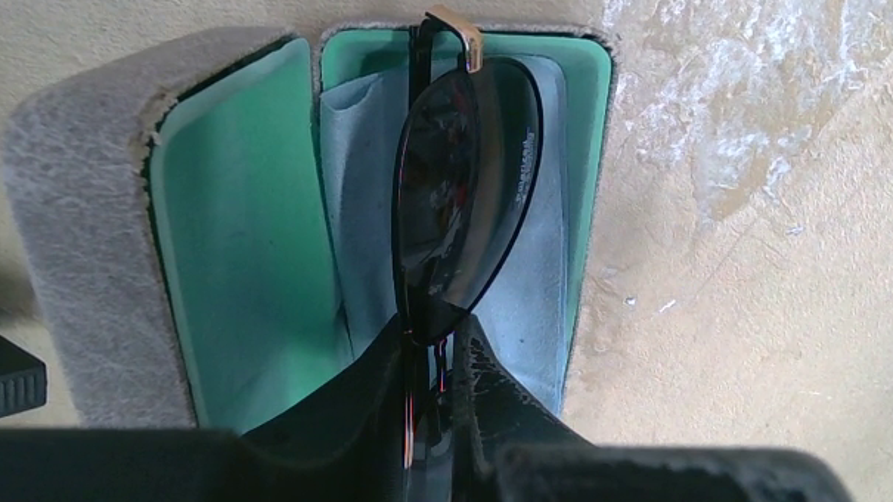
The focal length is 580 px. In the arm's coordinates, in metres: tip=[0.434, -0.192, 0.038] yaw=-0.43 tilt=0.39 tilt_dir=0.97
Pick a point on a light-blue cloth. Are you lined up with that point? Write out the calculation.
Light-blue cloth: pixel (533, 300)
Spot straight below the gripper: (436, 329)
Gap right in the image ≈ 0.027 m
Gap up in the image ≈ 0.001 m
Image right, in the arm's axes = (cos(yaw), sin(yaw)) = (cos(-0.43), sin(-0.43)) = (0.909, -0.417)
Image up, in the arm's axes = (-sin(yaw), cos(yaw)) = (0.417, 0.909)
Move = gap right * image right + gap up * image up = 0.027 * (0.909, -0.417) + 0.001 * (0.417, 0.909) = (0.025, -0.010) m
Goal = tip + move = (0.434, -0.192) + (0.025, -0.010) = (0.459, -0.202) m
Length of the move = sqrt(0.025^2 + (-0.010)^2) = 0.027 m
Lined up (within 0.02 m)? 0.027 >= 0.02, so no
